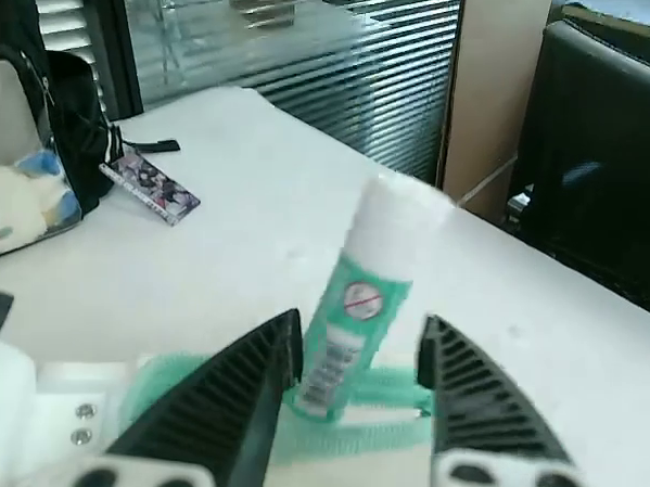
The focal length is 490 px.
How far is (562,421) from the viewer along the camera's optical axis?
37.3 centimetres

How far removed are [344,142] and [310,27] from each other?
27.4cm

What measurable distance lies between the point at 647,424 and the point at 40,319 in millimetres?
502

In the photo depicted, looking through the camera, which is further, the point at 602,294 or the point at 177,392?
the point at 602,294

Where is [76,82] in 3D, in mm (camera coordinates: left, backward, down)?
(240, -484, -156)

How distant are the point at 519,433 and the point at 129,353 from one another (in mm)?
372

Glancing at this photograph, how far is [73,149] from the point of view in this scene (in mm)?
488

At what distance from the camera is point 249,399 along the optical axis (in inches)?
3.92

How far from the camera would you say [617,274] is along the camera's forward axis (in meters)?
0.633

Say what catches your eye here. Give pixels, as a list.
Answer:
- glue stick (364, 285)

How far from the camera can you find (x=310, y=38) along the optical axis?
0.910 metres

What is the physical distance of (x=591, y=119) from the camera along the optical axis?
20.82 inches

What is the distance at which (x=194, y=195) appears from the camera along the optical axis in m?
0.569

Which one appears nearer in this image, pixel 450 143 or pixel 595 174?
pixel 595 174

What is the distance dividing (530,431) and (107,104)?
0.734m

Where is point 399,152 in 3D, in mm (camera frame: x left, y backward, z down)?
(-195, -1268, -237)

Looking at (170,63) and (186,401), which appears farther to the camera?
(170,63)

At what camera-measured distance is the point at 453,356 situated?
117 millimetres
